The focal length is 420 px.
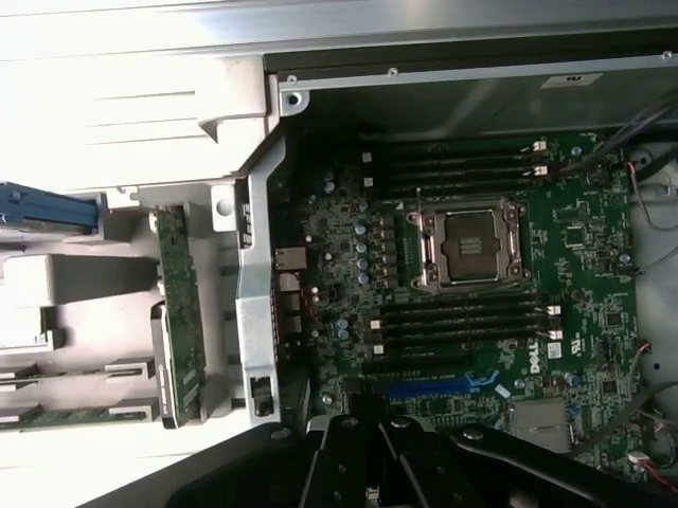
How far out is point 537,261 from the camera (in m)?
0.357

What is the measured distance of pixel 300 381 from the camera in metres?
0.303

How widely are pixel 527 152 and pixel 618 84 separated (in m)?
0.095

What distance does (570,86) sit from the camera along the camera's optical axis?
0.847ft

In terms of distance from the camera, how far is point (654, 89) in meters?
0.271

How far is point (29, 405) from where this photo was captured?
0.362m

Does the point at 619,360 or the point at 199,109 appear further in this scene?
the point at 619,360

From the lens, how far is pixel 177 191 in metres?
0.367

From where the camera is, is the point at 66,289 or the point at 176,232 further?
the point at 176,232

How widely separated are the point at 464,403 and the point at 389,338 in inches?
3.47

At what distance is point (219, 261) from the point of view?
370 millimetres

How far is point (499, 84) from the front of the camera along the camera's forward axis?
24.7 cm

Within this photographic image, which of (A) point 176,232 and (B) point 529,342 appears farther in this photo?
(B) point 529,342

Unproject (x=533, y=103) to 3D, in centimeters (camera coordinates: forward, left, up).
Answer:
(28.5, -13.5, 10.8)

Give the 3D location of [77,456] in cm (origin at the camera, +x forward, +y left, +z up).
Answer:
(36.9, 23.3, -17.7)

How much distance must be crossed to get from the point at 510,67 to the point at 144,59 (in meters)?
0.318

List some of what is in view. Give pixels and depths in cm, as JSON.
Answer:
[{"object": "CPU socket", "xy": [474, 245], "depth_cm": 35.3}]

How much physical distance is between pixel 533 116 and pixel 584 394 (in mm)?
238
